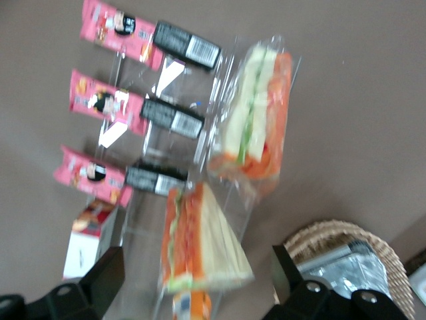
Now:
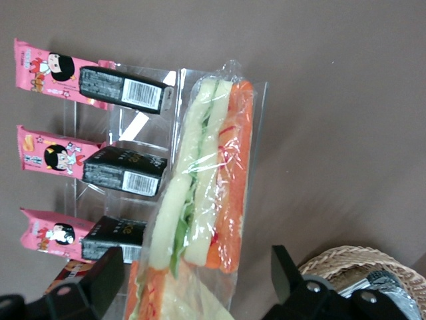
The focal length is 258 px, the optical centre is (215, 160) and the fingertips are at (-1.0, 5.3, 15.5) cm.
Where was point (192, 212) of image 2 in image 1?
[251, 128]
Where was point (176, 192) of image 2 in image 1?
[240, 113]
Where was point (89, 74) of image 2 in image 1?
[164, 28]
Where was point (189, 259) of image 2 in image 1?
[250, 154]
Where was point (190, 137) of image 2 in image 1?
[248, 82]
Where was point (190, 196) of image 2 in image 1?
[250, 118]
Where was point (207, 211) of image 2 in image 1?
[262, 129]
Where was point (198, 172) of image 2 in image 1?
[255, 104]
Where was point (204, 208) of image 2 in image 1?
[260, 127]
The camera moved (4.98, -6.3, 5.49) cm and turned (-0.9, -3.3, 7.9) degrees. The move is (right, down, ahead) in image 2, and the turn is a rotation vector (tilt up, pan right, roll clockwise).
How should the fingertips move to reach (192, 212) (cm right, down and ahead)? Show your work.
Same point in image 1: (251, 128)
Lens distortion: small
With the camera's turn undone = (251, 128) rotated by (0.9, 3.3, -7.9) degrees = (261, 118)
Disparity in y = 118 - 212 = -94 px
Pixels from centre = 118 - 160 = -42 px
Depth = (focal length * move down - pixels from centre * move ahead) / disparity = (258 * (-6.3) - (-42) * 5.49) / (-94) = (-1625.4 - (-230.58)) / (-94) = -1394.82 / (-94) = 14.8 cm
Right of the camera = (x - centre x) * depth / focal length = (192 - 215) * 14.8 / 258 = -1.3 cm
Down from the camera = (y - centre y) * depth / focal length = (212 - 160) * 14.8 / 258 = 3.0 cm
From the fingertips = (right, down, depth) - fingertips = (-1.3, 3.0, 14.8) - (-1.0, 5.3, 15.5) = (-0.3, -2.3, -0.7) cm
Between the fingers? no
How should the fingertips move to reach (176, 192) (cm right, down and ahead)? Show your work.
Same point in image 1: (240, 113)
Lens distortion: small
With the camera's turn undone = (240, 113) rotated by (0.9, 3.3, -7.9) degrees = (248, 104)
Disparity in y = 104 - 192 = -88 px
Pixels from centre = 104 - 160 = -56 px
Depth = (focal length * move down - pixels from centre * move ahead) / disparity = (258 * (-6.3) - (-56) * 5.49) / (-88) = (-1625.4 - (-307.44)) / (-88) = -1317.96 / (-88) = 15.0 cm
Right of the camera = (x - centre x) * depth / focal length = (176 - 215) * 15.0 / 258 = -2.3 cm
Down from the camera = (y - centre y) * depth / focal length = (192 - 160) * 15.0 / 258 = 1.9 cm
From the fingertips = (right, down, depth) - fingertips = (-2.3, 1.9, 15.0) - (-1.0, 5.3, 15.5) = (-1.3, -3.4, -0.5) cm
Between the fingers? no
